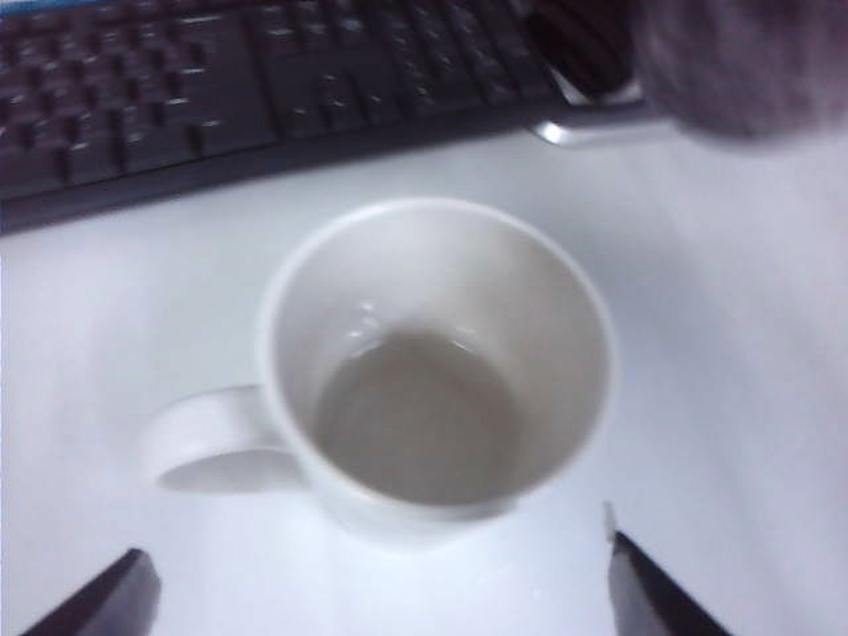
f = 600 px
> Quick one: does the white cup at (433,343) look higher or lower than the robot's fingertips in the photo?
higher
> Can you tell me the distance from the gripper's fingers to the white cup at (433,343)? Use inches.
~5 inches
